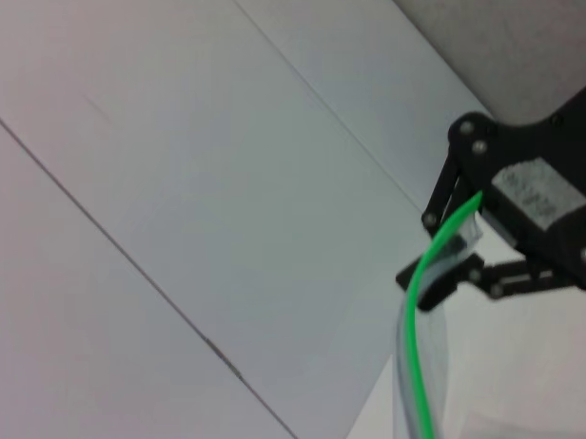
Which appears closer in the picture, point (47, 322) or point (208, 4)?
point (47, 322)

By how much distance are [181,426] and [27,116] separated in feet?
0.907

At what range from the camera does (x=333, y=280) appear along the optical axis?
58.4 centimetres

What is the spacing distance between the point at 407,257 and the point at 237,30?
315mm

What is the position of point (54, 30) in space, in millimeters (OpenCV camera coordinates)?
(-210, -167, 514)

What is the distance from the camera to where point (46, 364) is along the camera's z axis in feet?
1.355

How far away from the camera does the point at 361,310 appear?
58.9cm

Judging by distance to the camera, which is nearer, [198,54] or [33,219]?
[33,219]

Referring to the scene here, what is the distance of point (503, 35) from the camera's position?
0.821 metres

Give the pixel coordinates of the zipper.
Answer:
[418, 369]

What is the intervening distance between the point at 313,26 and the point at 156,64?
0.771 ft

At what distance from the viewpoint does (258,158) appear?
23.13 inches

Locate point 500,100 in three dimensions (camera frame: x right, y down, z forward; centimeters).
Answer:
(31.3, -18.0, 88.4)

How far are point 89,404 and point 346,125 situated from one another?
1.357ft

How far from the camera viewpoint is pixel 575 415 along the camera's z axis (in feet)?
1.889

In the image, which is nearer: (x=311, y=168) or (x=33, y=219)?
(x=33, y=219)

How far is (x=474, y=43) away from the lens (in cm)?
84.6

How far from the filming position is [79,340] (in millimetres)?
432
